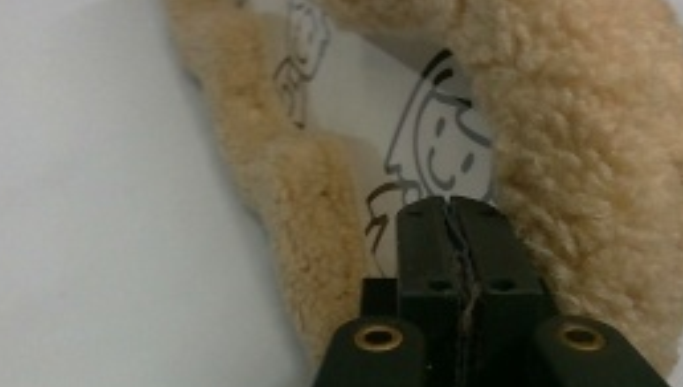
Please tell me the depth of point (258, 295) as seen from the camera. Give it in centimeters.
About 19.1 cm.
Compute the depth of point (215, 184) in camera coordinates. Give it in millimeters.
About 229 mm.
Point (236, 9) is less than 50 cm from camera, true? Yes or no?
Yes.
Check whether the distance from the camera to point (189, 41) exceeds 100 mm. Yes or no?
Yes.
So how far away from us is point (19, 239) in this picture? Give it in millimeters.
About 209 mm.
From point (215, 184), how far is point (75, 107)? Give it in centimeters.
About 8.1 cm.
